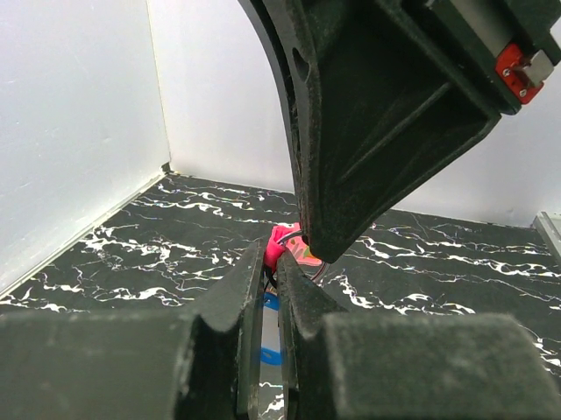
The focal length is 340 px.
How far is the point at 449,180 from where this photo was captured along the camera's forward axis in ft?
2.021

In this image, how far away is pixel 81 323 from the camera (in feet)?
0.109

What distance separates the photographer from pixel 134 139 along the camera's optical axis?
67.9 cm

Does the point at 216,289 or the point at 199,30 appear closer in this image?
the point at 216,289

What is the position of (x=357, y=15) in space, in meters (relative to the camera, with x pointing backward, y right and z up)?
(-0.090, 0.022, 0.052)

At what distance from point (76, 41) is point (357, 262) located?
541 millimetres

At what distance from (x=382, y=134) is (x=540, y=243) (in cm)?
57.4

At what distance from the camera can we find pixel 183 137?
0.759 metres

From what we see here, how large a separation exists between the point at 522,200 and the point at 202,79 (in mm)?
628

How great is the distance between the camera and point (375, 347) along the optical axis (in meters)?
0.039

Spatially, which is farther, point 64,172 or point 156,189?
point 156,189

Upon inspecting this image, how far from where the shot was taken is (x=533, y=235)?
0.554 metres

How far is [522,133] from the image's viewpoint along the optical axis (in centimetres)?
54.4

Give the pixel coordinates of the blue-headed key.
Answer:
(270,304)

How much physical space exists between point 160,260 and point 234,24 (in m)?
0.425

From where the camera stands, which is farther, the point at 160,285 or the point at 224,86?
the point at 224,86

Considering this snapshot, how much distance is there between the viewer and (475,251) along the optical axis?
51.8 cm

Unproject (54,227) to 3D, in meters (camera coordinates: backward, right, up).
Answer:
(-0.534, -0.344, -0.023)
